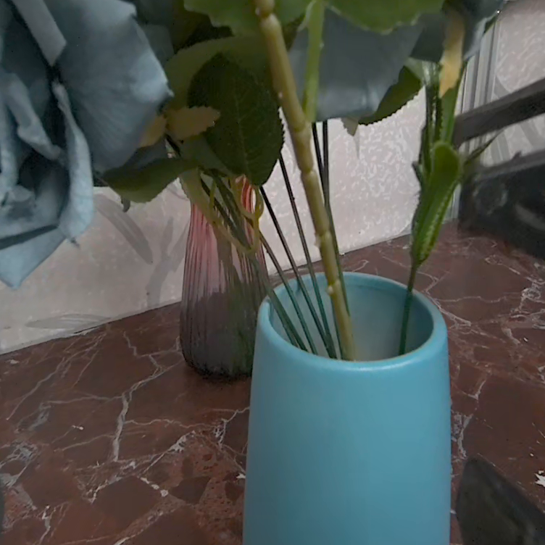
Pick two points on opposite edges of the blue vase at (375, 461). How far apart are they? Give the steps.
Real span: about 7.3 cm
Opposite edges: (247, 458), (451, 464)
Span in the image = sqrt((451 - 247)^2 + (464 - 458)^2) = 204 px
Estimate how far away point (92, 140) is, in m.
0.11
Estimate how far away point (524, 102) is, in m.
0.19
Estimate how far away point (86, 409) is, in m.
0.47
